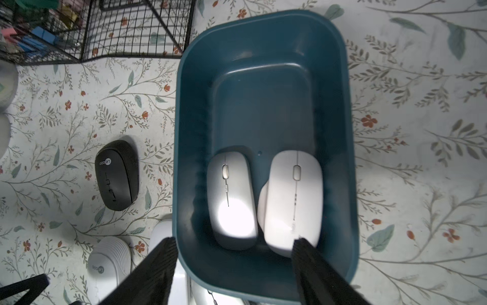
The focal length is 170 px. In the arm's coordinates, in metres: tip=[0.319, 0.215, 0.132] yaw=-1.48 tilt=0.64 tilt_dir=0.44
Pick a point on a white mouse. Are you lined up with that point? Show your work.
White mouse: pixel (294, 197)
Going straight down, the gripper lands at: (260, 207)
Offset right in the image ≈ 0.038 m
Offset up in the image ≈ 0.014 m
Image right, in the arm's axes = (cos(yaw), sin(yaw)) = (cos(-1.48), sin(-1.48)) = (0.091, -0.996)
Image up, in the arm's axes = (-sin(yaw), cos(yaw)) = (0.996, 0.091)
Move = offset right × image right + offset up × image up = 0.038 × (0.091, -0.996) + 0.014 × (0.996, 0.091) = (0.017, -0.037) m
New position = tip + move = (0.319, 0.215) + (0.017, -0.037) = (0.336, 0.178) m
Distance to move = √(0.017² + (-0.037)²) = 0.041 m
Lined up (within 0.02 m)? 0.041 ≥ 0.02, so no
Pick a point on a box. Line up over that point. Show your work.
Box: pixel (263, 105)
Going straight down, the gripper lands at: (260, 207)
Offset right in the image ≈ 0.005 m
Offset up in the image ≈ 0.120 m
Image right, in the arm's axes = (cos(yaw), sin(yaw)) = (cos(-1.48), sin(-1.48)) = (0.091, -0.996)
Image up, in the arm's axes = (-sin(yaw), cos(yaw)) = (0.996, 0.091)
Move = offset right × image right + offset up × image up = 0.005 × (0.091, -0.996) + 0.120 × (0.996, 0.091) = (0.120, 0.006) m
New position = tip + move = (0.319, 0.215) + (0.120, 0.006) = (0.439, 0.221) m
Distance to move = √(0.120² + 0.006²) = 0.120 m
Already lined up (within 0.02 m)? 0.120 ≥ 0.02, so no
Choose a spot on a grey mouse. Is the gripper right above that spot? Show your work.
Grey mouse: pixel (231, 200)
Going straight down, the gripper lands at: (260, 207)
Offset right in the image ≈ -0.032 m
Offset up in the image ≈ 0.008 m
Image right, in the arm's axes = (cos(yaw), sin(yaw)) = (cos(-1.48), sin(-1.48)) = (0.091, -0.996)
Image up, in the arm's axes = (-sin(yaw), cos(yaw)) = (0.996, 0.091)
Move = offset right × image right + offset up × image up = -0.032 × (0.091, -0.996) + 0.008 × (0.996, 0.091) = (0.005, 0.033) m
New position = tip + move = (0.319, 0.215) + (0.005, 0.033) = (0.324, 0.248) m
Distance to move = √(0.005² + 0.033²) = 0.033 m
Lined up (within 0.02 m)? 0.033 ≥ 0.02, so no
